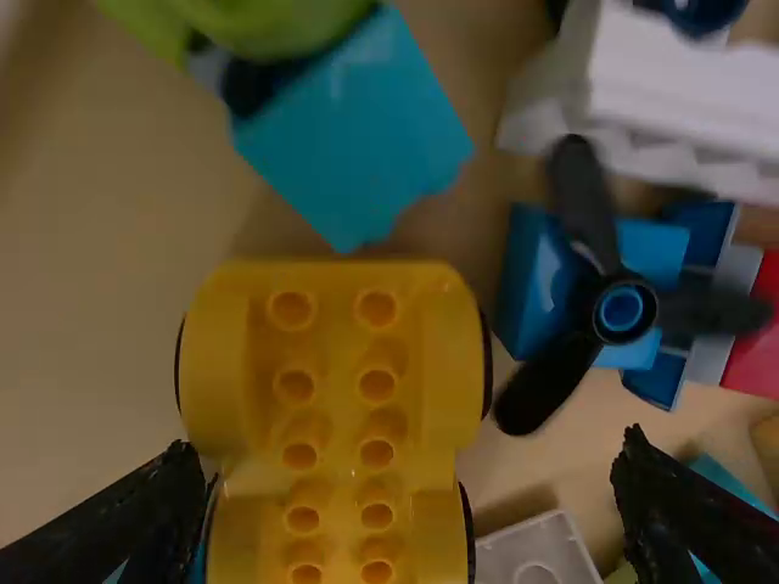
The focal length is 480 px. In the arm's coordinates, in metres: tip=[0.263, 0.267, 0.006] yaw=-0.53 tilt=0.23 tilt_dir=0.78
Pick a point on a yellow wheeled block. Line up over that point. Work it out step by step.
Yellow wheeled block: pixel (366, 415)
Where the gripper would land: (402, 468)
Error right in the picture ~ -0.007 m
Error up in the picture ~ 0.013 m
Picture right, in the arm's axes = (cos(yaw), sin(yaw)) = (cos(-0.53), sin(-0.53)) = (0.863, -0.506)
Picture up, in the arm's axes = (-sin(yaw), cos(yaw)) = (0.506, 0.863)
Move = error right * picture right + error up * picture up = -0.007 * (0.863, -0.506) + 0.013 * (0.506, 0.863) = (0.001, 0.015) m
New position = tip + move = (0.263, 0.267) + (0.001, 0.015) = (0.264, 0.282) m
Length of the move = sqrt(0.001**2 + 0.015**2) = 0.015 m
Lined up already (within 0.02 m)? 0.015 < 0.02, so yes
